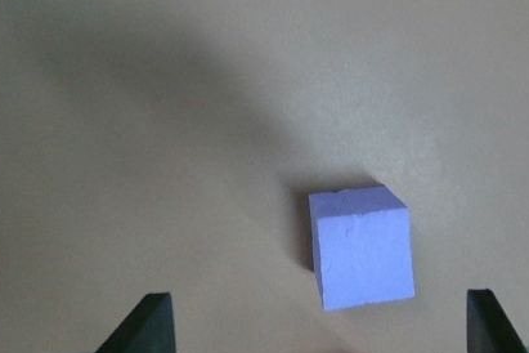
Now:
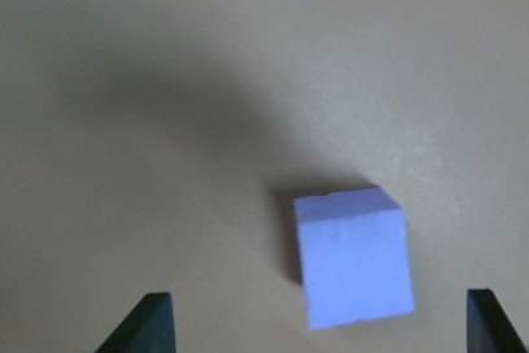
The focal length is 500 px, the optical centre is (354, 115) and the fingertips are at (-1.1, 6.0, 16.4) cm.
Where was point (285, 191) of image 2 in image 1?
[299, 187]
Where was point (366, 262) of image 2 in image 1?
[374, 253]
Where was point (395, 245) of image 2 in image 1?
[401, 239]
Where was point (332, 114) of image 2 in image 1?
[345, 119]
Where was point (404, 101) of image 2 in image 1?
[409, 109]
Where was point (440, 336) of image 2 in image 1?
[434, 319]
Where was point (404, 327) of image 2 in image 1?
[403, 310]
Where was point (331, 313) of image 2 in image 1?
[342, 298]
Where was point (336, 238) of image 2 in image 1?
[349, 233]
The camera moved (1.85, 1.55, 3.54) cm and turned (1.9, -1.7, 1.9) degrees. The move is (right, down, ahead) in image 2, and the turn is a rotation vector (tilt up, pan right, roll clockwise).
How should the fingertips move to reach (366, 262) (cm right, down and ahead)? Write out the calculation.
Same point in image 1: (374, 253)
Lens distortion: small
Corrected for the turn = (374, 253) rotated by (-1.9, 1.7, -1.9) degrees = (394, 270)
Parallax in x = 394 - 366 = 28 px
Pixels from centre = 394 - 354 = 40 px
Depth = (focal length × move right - pixels from centre × move ahead) / parallax = (500 × 1.85 - 40 × 3.54) / 28 = (925 - 141.6) / 28 = 783.4 / 28 = 28.0 cm
Right of the camera = (x - centre x) × depth / focal length = (366 - 354) × 28.0 / 500 = 0.7 cm
Down from the camera = (y - centre y) × depth / focal length = (262 - 115) × 28.0 / 500 = 8.2 cm
From the fingertips = (right, down, depth) - fingertips = (0.7, 8.2, 28.0) - (-1.1, 6.0, 16.4) = (1.8, 2.2, 11.6) cm
Between the fingers? no
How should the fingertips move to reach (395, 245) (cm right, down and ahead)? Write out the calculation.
Same point in image 1: (401, 239)
Lens distortion: small
Corrected for the turn = (401, 239) rotated by (-1.9, 1.7, -1.9) degrees = (421, 255)
Parallax in x = 421 - 395 = 26 px
Pixels from centre = 421 - 354 = 67 px
Depth = (focal length × move right - pixels from centre × move ahead) / parallax = (500 × 1.85 - 67 × 3.54) / 26 = (925 - 237.18) / 26 = 687.82 / 26 = 26.5 cm
Right of the camera = (x - centre x) × depth / focal length = (395 - 354) × 26.5 / 500 = 2.2 cm
Down from the camera = (y - centre y) × depth / focal length = (245 - 115) × 26.5 / 500 = 6.9 cm
From the fingertips = (right, down, depth) - fingertips = (2.2, 6.9, 26.5) - (-1.1, 6.0, 16.4) = (3.3, 0.9, 10.1) cm
Between the fingers? no
